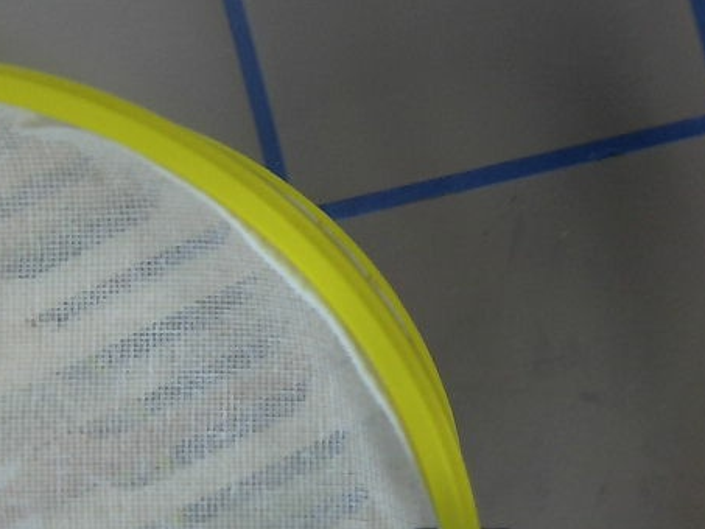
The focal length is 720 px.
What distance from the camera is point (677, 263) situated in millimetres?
357

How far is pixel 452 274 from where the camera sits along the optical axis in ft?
1.208

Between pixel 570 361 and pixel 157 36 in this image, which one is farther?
pixel 157 36

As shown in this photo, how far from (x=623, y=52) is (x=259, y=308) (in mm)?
286

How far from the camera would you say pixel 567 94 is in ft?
1.216

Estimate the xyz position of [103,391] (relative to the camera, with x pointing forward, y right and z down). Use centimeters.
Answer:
(17.9, -6.0, 3.1)

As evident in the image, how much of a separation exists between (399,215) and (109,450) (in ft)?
0.728

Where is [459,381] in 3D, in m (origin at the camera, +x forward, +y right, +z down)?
(0.364, 0.055, 0.060)

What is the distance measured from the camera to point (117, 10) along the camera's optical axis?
39.1 centimetres

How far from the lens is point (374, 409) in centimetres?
16.1

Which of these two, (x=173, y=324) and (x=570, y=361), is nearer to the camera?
(x=173, y=324)

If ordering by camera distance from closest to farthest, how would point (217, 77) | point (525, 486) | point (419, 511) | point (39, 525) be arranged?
point (419, 511) < point (39, 525) < point (525, 486) < point (217, 77)

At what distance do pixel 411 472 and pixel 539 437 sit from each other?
0.728 feet

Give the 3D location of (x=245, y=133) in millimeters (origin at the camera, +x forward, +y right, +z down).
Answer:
(382, -55, -68)

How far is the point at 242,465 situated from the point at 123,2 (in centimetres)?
29.9

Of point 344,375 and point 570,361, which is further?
point 570,361

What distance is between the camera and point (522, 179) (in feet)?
1.211

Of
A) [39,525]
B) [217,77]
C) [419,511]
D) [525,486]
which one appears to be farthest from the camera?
[217,77]

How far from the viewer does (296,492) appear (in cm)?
17.1

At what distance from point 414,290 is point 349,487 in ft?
0.686

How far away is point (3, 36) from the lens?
39.5 centimetres

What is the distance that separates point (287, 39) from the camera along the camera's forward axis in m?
0.384

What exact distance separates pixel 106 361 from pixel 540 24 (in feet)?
0.959
